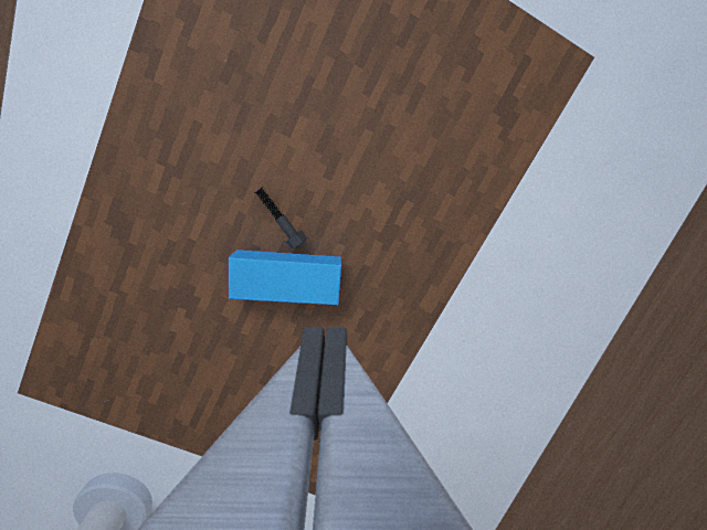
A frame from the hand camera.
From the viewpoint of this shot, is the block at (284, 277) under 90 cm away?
Yes
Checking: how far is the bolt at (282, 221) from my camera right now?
39.3 cm
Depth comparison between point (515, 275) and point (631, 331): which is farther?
Point (631, 331)
